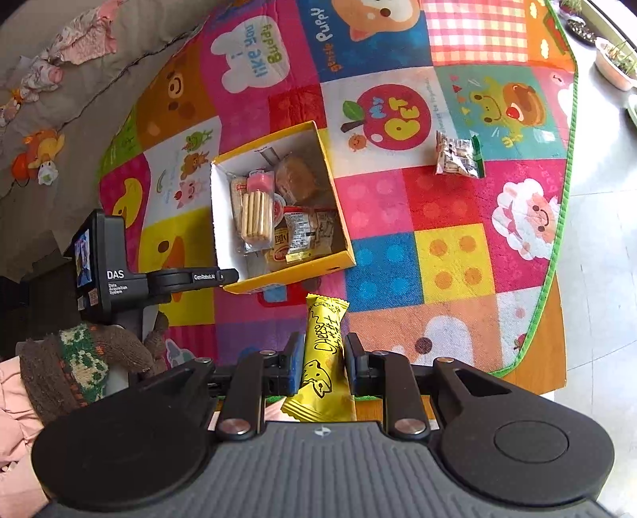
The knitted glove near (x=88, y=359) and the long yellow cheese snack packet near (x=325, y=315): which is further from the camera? The knitted glove is further away.
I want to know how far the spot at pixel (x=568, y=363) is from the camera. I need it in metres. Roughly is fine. Close to 0.29 metres.
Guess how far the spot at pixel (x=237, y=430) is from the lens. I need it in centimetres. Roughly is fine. It's roughly 5 centimetres from the lens.
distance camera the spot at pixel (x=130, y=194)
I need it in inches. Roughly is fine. 22 inches from the camera.
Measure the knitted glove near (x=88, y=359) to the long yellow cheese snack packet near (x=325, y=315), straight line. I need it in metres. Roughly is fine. Close to 0.19 metres.
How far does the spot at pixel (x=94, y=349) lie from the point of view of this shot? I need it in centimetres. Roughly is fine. Maybe 18 centimetres.
